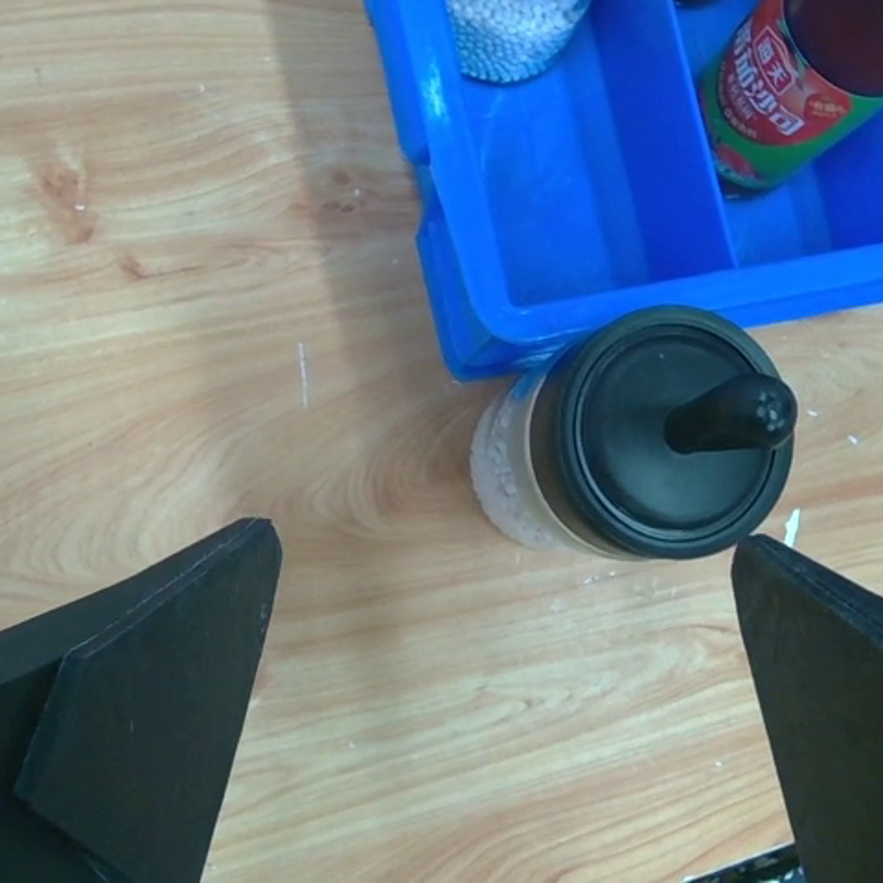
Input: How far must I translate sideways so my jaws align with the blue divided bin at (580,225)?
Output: right: 2.6 cm
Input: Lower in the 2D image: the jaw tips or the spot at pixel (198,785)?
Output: the spot at pixel (198,785)
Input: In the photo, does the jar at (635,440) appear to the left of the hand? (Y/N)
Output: N
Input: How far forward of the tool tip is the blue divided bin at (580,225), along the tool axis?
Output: 17.8 cm
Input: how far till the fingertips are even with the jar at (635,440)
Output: 3.8 cm
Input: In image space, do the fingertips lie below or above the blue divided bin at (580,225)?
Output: below
